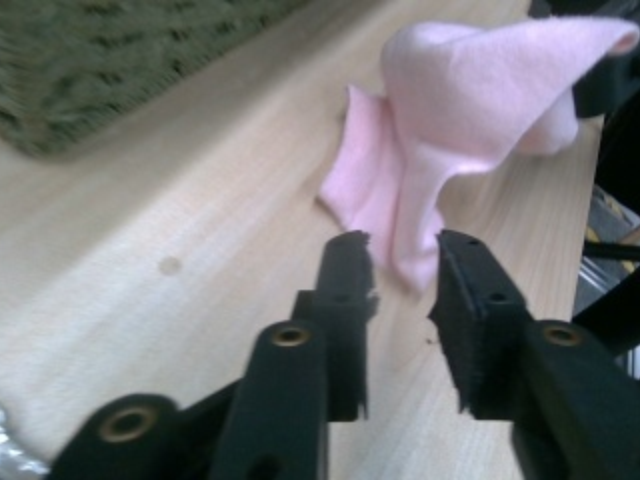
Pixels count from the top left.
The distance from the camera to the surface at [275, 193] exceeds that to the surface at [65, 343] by 4.7 cm.
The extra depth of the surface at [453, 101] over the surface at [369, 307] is 6.4 cm.
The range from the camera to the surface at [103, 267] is 13.2 cm.
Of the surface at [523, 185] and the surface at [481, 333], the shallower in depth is the surface at [481, 333].
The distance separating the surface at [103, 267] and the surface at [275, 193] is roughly 6.3 cm.
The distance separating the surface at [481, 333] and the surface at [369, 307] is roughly 2.0 cm.
